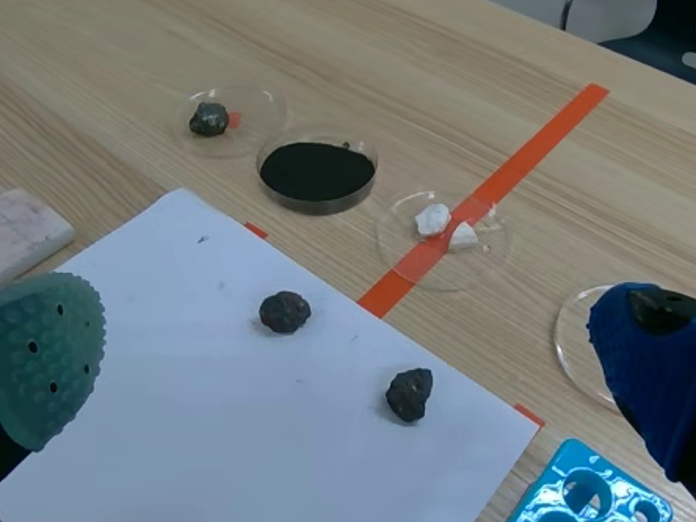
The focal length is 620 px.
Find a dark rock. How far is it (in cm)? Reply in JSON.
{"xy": [408, 392], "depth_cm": 33.0}
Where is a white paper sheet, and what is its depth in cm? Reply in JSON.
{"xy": [234, 510], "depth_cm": 30.4}
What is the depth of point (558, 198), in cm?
45.4
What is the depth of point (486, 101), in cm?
52.3
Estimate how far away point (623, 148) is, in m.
0.494
